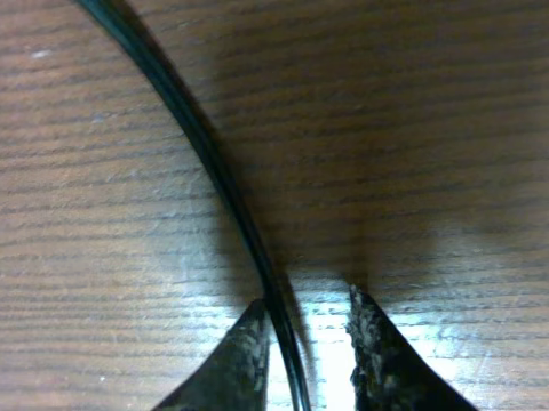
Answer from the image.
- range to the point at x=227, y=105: 8.3 cm
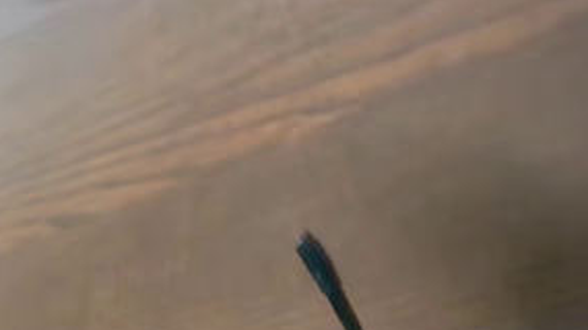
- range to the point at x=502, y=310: 25.0 cm
